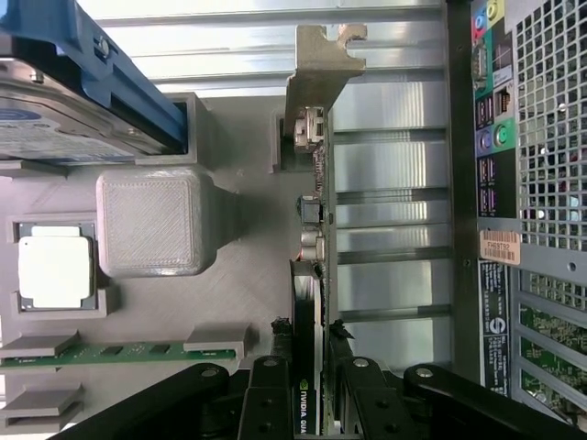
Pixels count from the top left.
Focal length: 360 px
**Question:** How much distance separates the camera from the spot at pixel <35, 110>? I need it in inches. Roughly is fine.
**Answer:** 4 inches

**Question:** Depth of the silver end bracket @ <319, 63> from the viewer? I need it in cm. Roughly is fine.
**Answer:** 10 centimetres

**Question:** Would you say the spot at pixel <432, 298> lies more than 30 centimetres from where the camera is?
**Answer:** no

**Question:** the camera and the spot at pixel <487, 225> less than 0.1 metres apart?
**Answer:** no

